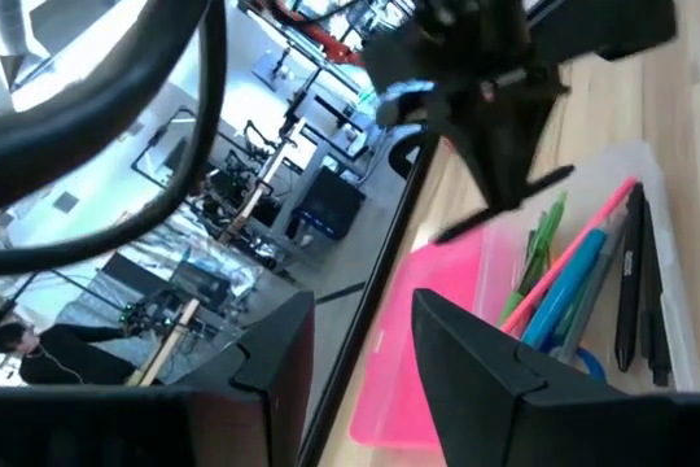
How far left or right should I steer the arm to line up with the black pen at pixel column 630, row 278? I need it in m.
right: 0.181 m
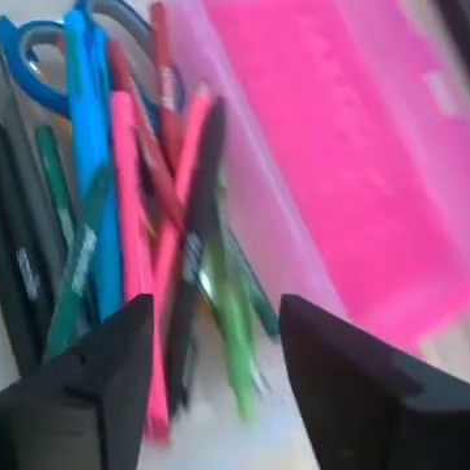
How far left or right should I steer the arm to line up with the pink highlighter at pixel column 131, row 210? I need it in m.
left: 0.028 m
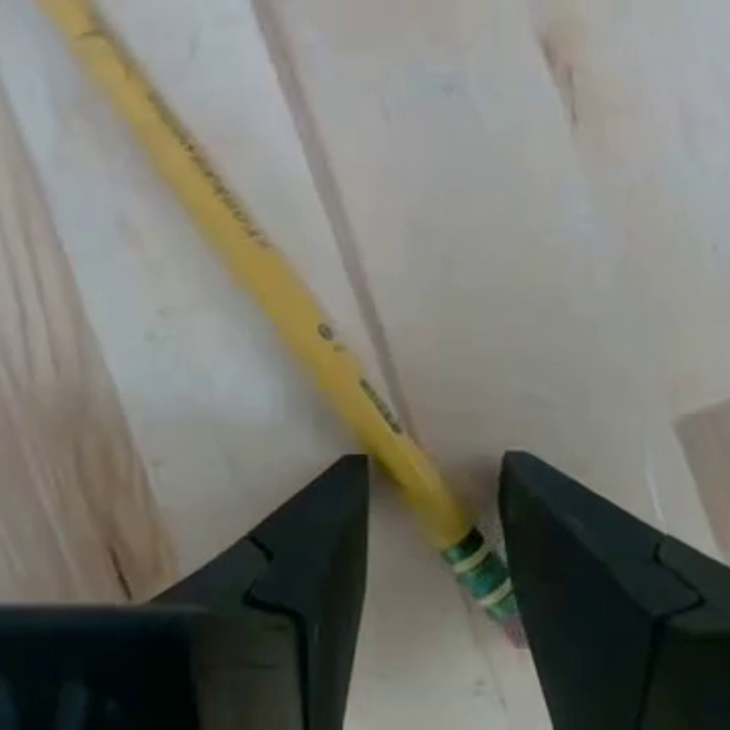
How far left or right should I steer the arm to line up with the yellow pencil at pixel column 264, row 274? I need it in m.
left: 0.028 m
